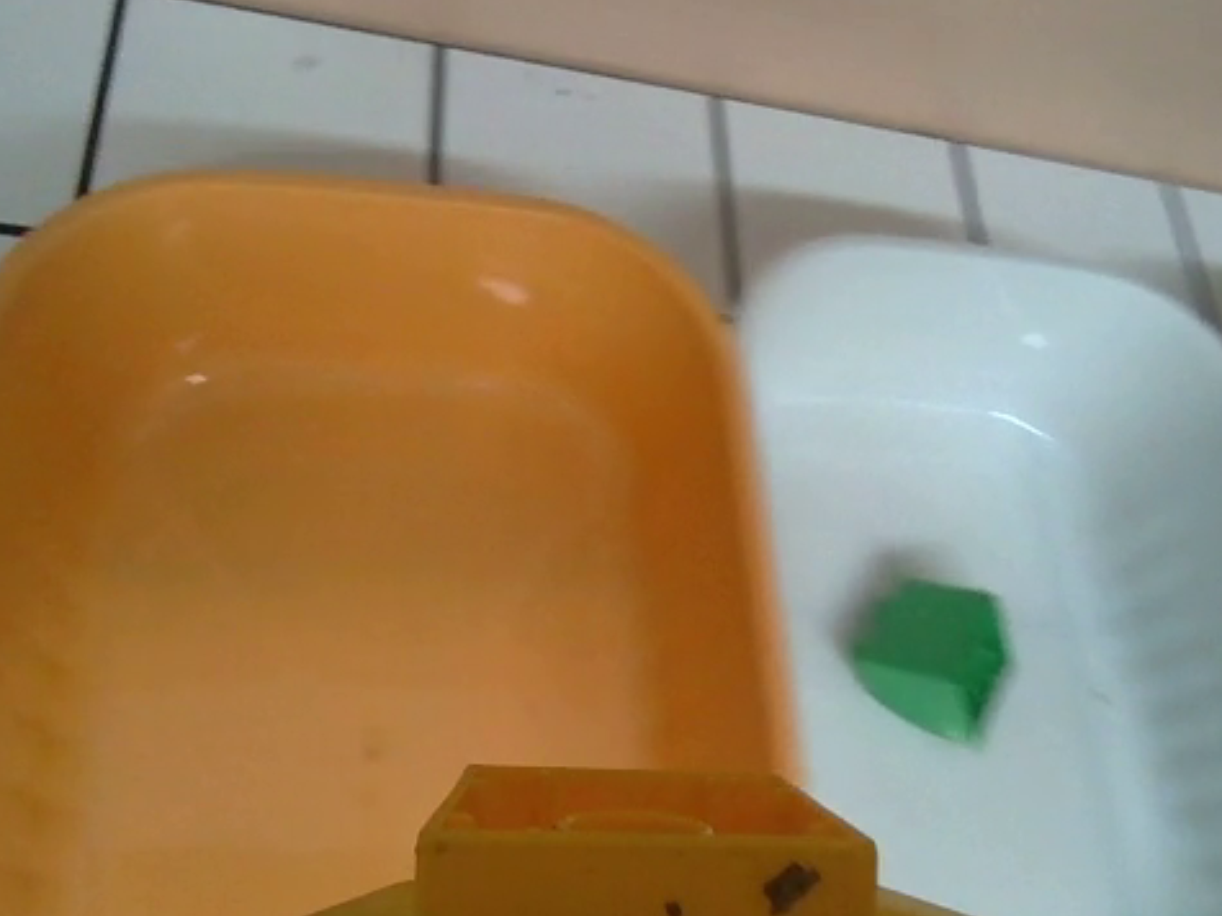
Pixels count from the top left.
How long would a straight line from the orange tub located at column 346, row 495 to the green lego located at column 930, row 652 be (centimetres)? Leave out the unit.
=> 16.2
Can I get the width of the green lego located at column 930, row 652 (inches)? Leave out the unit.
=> 1.5
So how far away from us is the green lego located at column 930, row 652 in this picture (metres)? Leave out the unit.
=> 0.275
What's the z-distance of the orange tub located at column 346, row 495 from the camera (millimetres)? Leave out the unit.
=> 270
